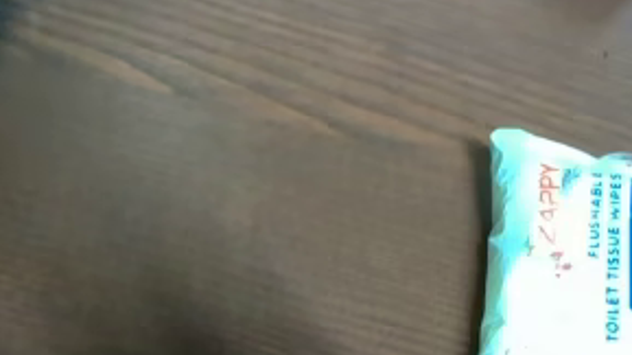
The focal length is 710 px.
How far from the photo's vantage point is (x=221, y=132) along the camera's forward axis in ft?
0.93

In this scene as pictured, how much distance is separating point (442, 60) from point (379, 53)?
32 mm

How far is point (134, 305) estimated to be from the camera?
225mm

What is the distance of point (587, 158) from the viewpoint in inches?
10.89

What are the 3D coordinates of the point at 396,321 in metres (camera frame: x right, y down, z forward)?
(0.026, 0.049, 0.253)

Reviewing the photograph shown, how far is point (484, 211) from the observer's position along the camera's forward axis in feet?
0.98

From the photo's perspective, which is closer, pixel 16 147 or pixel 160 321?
pixel 160 321

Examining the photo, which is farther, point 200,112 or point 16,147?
point 200,112

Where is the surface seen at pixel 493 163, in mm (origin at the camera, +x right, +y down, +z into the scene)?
(67, -6, 290)

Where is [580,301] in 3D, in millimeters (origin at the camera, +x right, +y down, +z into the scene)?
(82, 39, 243)

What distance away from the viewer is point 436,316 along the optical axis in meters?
0.26

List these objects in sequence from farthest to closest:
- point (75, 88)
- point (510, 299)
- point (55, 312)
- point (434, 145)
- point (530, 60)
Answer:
1. point (530, 60)
2. point (434, 145)
3. point (75, 88)
4. point (510, 299)
5. point (55, 312)

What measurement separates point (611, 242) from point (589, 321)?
3.0cm

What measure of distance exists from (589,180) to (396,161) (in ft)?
0.23

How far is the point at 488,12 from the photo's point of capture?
39.2 centimetres

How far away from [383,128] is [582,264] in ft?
0.32

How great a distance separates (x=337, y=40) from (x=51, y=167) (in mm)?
153

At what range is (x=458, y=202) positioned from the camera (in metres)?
0.30

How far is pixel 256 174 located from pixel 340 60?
0.275ft

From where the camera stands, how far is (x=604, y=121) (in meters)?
0.36

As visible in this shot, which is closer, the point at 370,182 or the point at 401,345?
the point at 401,345

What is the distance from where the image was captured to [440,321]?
0.849ft

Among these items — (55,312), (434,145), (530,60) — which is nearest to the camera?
(55,312)
